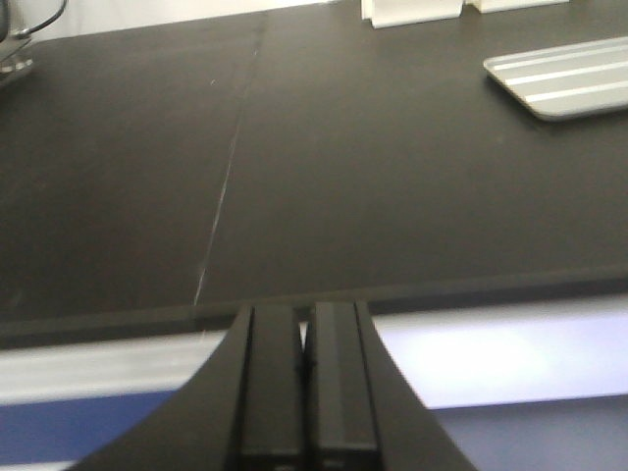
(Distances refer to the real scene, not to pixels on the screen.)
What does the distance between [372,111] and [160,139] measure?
225mm

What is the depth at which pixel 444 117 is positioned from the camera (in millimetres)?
463

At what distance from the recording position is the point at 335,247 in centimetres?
33.2

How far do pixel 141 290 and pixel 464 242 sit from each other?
0.710ft

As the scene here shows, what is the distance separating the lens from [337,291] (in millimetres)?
300

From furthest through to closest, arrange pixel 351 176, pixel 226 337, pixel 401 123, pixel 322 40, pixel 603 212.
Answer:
pixel 322 40
pixel 401 123
pixel 351 176
pixel 603 212
pixel 226 337

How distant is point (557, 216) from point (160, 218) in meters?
0.293

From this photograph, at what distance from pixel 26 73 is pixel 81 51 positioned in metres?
0.105

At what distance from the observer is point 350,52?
0.656m

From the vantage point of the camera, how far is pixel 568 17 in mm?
632

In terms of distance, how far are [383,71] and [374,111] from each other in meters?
0.112

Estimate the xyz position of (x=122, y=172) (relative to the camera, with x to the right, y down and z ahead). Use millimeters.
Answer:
(-173, -41, 468)

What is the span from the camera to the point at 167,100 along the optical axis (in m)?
0.609

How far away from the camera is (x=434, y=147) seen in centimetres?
41.9

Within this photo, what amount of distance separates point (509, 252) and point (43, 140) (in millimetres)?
503

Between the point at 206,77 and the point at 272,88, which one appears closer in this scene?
the point at 272,88

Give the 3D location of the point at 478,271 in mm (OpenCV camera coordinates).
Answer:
(108, 35, 297)

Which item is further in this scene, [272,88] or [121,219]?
[272,88]

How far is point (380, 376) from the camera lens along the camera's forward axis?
0.087m

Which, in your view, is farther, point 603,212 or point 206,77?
point 206,77

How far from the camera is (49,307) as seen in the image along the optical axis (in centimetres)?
32.6

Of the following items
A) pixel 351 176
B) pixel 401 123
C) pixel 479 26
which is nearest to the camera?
pixel 351 176

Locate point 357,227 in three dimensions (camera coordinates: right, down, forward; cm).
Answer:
(4.0, 0.9, 34.5)
